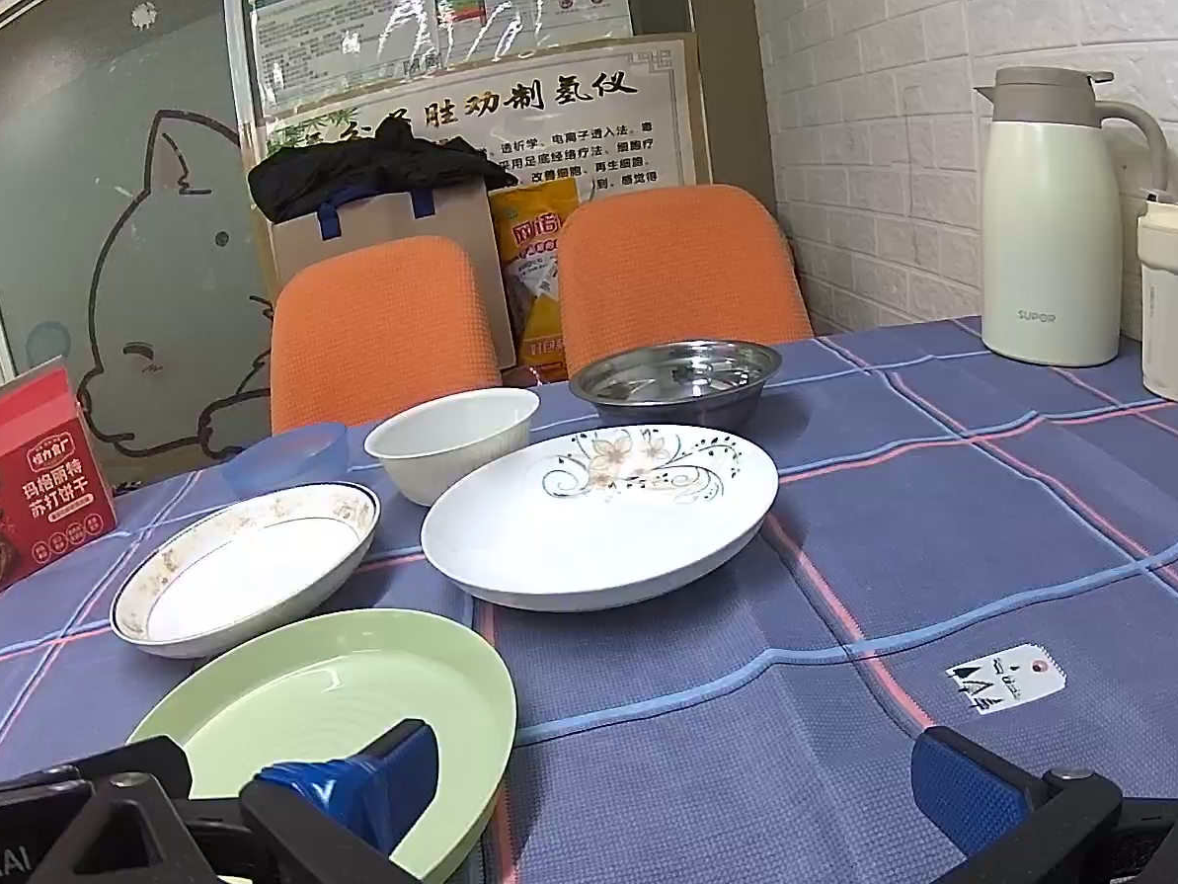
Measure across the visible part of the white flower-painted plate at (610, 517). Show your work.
Actual size: about 17.1 cm
Opposite edges: (428, 558), (777, 478)
Size in pixels = sqrt((777 - 428)^2 + (558 - 478)^2) = 358 px
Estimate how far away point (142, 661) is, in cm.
32.5
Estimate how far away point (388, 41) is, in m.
1.134
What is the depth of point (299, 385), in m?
0.965
